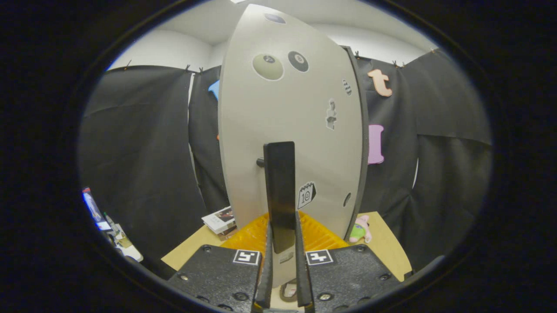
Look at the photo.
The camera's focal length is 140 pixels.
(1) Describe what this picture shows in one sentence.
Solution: A fisheye view from a gripper shows a tall pale panel with stickers standing close in front of it, with black curtains and colorful letter shapes in the background.
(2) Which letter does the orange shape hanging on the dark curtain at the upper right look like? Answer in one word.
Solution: t
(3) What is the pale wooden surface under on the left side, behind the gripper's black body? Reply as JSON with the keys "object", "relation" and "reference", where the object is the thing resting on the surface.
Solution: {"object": "white and dark printed item", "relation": "on", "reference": "pale wooden surface"}
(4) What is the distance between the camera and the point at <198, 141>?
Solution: 861mm
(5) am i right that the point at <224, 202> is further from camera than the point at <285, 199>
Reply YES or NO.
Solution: YES
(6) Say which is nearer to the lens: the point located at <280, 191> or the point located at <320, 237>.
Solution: the point located at <320, 237>
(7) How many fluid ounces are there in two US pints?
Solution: Two US pints equal 32 US fluid ounces.
